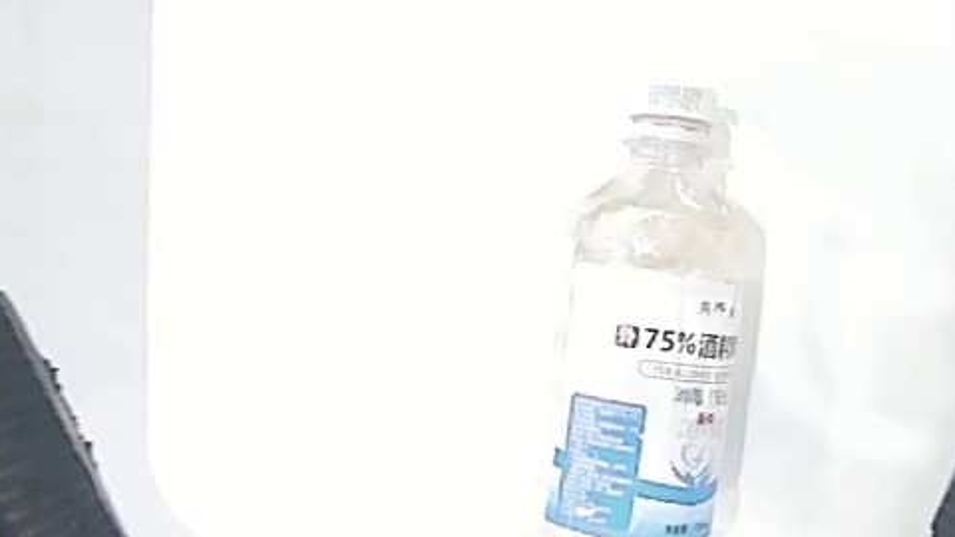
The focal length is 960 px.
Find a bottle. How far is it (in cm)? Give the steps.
Location: (645, 444)
Edges: (564, 334), (749, 360)
Apparent span = sqrt((749 - 564)^2 + (360 - 334)^2) = 187 px
Real span ≈ 6.4 cm
Distance = focal length * real span / apparent span = 960 * 6.4 / 187 = 32.9 cm
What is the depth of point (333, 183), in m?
0.402
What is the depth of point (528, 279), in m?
0.383
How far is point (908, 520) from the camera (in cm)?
35.2
